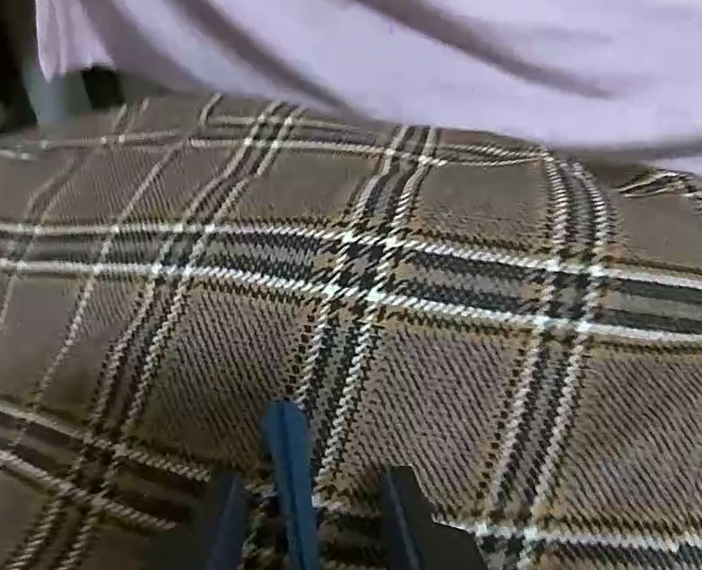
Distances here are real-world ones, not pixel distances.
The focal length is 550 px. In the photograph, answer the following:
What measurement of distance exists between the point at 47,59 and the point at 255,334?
2.871 feet

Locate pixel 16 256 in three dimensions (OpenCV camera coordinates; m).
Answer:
(-0.120, -0.013, 0.173)

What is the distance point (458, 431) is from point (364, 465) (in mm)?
22

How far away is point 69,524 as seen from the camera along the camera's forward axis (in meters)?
0.113

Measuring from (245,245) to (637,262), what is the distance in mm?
104

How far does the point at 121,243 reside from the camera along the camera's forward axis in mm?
162

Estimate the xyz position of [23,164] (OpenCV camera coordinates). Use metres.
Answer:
(-0.140, -0.056, 0.206)

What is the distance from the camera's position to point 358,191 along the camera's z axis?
0.505ft

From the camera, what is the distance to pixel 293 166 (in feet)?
0.562

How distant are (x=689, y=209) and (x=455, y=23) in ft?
1.927

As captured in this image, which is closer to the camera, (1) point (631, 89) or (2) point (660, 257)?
(2) point (660, 257)

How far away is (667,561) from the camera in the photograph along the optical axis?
8.9 centimetres

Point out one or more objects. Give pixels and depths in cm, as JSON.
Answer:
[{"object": "flat blue strip", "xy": [304, 548], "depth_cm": 10.3}]

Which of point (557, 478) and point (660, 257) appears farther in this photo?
point (660, 257)

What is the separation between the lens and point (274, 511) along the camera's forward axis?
0.114 m

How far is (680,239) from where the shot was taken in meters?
0.131

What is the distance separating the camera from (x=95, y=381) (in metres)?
0.137

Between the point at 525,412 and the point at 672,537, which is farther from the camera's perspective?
the point at 525,412
